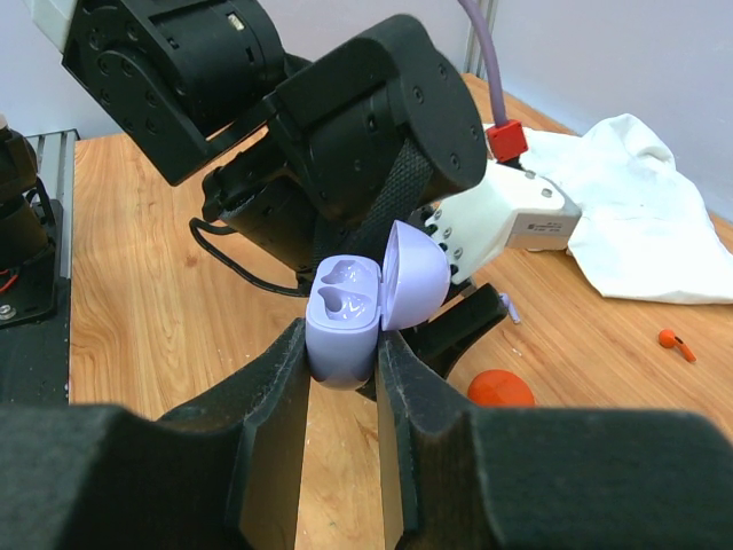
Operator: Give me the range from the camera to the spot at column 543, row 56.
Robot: 29 in.
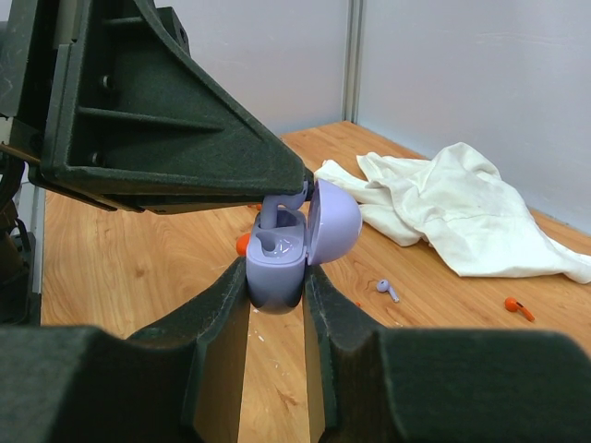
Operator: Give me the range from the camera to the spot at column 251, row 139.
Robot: 5 in.
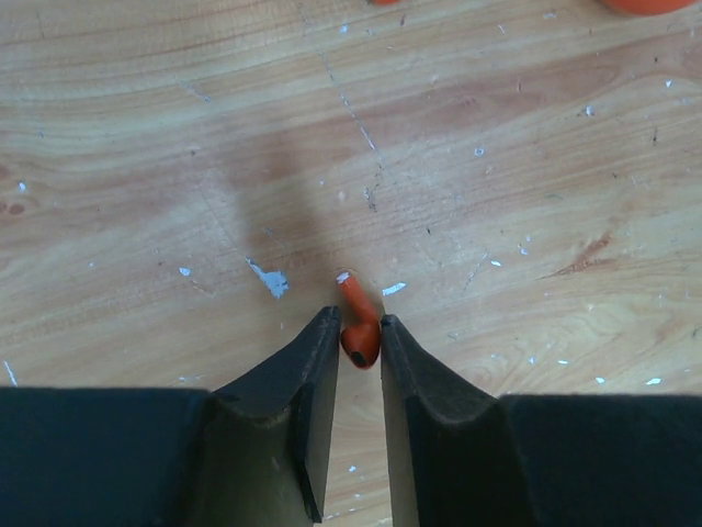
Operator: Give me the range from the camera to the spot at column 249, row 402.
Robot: 3 in.
